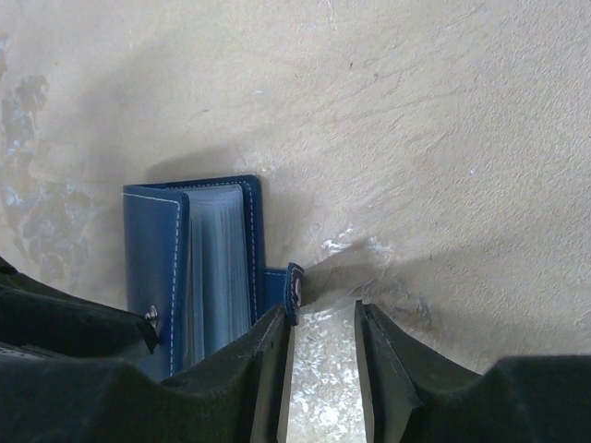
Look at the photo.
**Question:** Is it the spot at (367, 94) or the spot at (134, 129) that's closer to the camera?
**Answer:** the spot at (367, 94)

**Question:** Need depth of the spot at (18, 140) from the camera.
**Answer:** 28.8 cm

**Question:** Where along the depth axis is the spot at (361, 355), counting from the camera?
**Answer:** 14.5 cm

